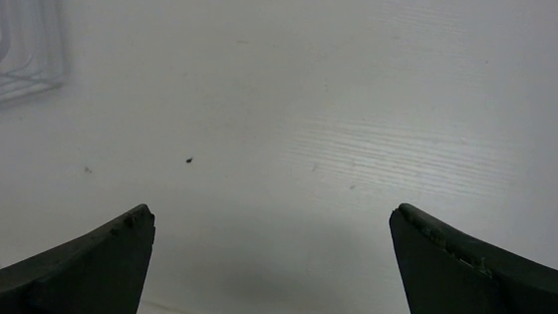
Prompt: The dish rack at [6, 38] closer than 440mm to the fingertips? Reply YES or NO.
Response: YES

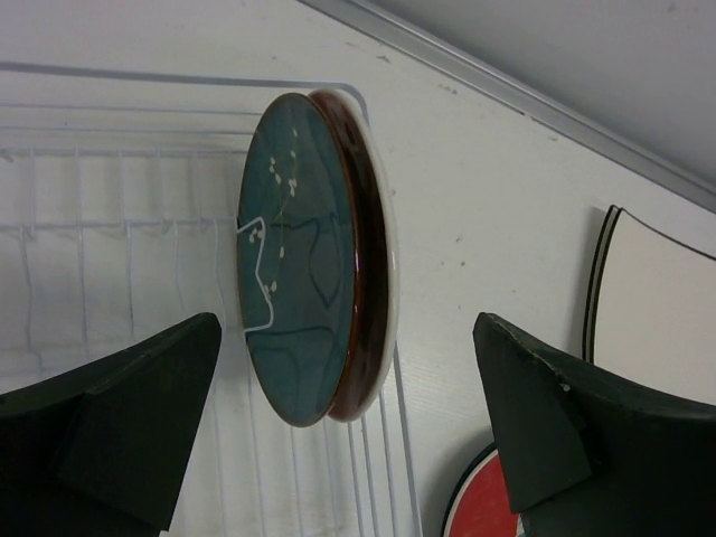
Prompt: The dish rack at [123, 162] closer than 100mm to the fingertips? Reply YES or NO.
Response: NO

